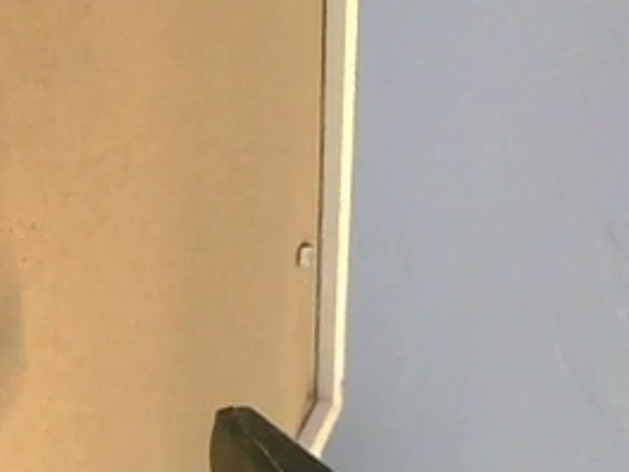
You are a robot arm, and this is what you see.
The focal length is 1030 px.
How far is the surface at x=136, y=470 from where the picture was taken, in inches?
Looks like 9.0in.
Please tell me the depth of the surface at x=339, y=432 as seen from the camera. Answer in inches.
I'd say 26.0in.
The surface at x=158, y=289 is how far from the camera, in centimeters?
It's 23.0cm away.
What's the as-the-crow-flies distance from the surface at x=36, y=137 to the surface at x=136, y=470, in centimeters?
Just about 9.7cm.
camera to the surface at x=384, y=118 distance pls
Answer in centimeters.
It's roughly 57.7cm from the lens.
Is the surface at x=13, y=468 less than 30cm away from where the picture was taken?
yes
